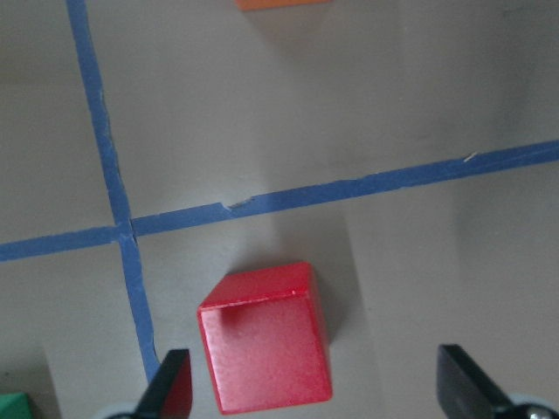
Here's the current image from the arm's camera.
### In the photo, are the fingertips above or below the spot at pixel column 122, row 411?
above

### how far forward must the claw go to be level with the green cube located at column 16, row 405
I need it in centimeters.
5.7 centimeters

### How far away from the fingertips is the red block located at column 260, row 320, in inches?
1.0 inches

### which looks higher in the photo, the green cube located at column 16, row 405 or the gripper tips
the gripper tips

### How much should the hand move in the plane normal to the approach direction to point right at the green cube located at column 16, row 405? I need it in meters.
0.160 meters left / 0.058 meters down

